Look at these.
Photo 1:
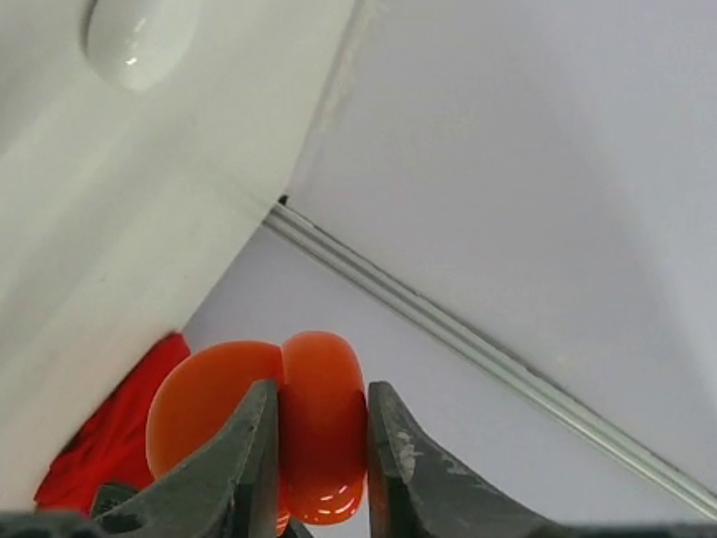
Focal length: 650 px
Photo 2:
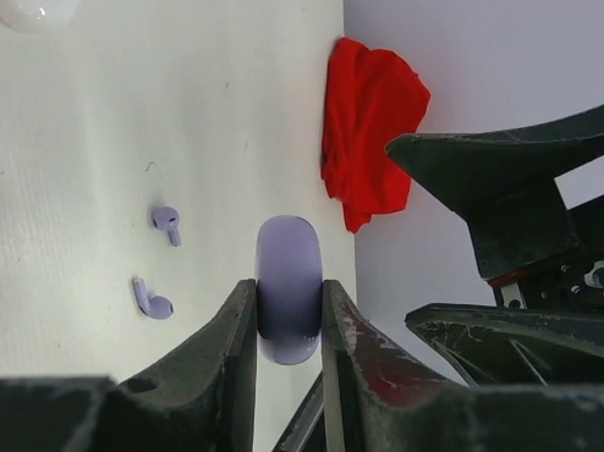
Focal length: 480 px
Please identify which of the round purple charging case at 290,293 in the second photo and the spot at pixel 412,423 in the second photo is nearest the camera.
The spot at pixel 412,423 in the second photo
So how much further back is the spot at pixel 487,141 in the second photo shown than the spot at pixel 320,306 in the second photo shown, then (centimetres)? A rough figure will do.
About 9 cm
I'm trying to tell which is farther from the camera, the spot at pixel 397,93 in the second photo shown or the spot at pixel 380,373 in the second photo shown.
The spot at pixel 397,93 in the second photo shown
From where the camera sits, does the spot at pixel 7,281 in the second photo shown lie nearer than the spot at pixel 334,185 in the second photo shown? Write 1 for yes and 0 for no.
1
